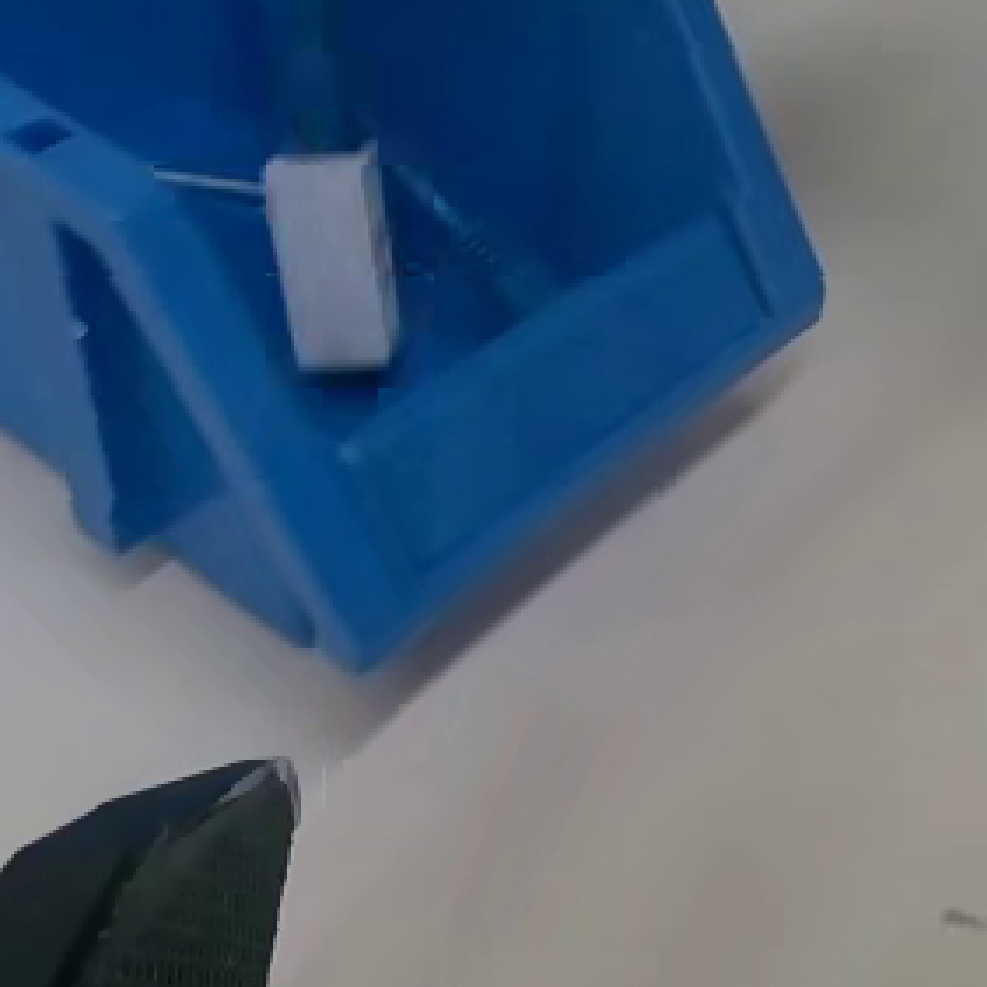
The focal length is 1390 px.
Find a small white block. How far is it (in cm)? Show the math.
Location: (327, 232)
Opposite edges: (318, 157), (350, 368)
Span in pixels = √((350 − 318)² + (368 − 157)²) = 213 px
Physical span ≈ 3.8 cm
Distance = focal length × physical span / span in pixels = 1390 × 3.8 / 213 = 24.8 cm
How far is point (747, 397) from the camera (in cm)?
28.9
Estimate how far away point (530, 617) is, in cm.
24.0
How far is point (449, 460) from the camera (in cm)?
19.9
